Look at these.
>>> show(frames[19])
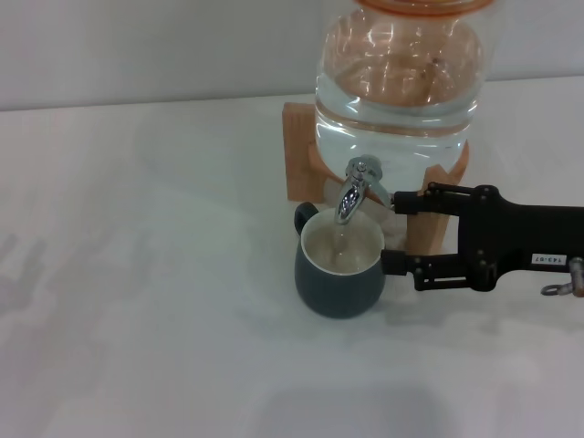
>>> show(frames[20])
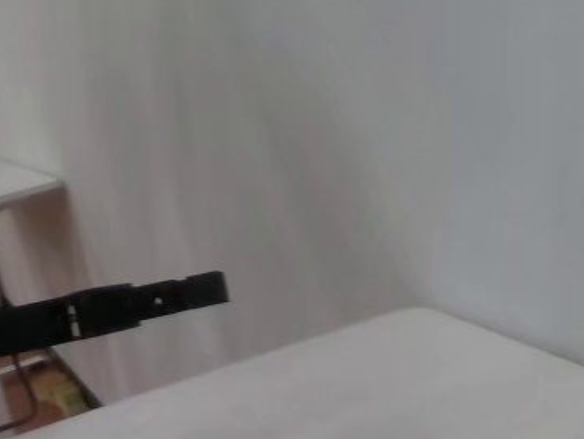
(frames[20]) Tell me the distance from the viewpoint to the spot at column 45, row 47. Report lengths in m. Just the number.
1.85
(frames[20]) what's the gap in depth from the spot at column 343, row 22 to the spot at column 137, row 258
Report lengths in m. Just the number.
0.78
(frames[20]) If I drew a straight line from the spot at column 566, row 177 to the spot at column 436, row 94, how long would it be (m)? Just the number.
0.15
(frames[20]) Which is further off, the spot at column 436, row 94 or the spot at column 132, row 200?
spot at column 132, row 200
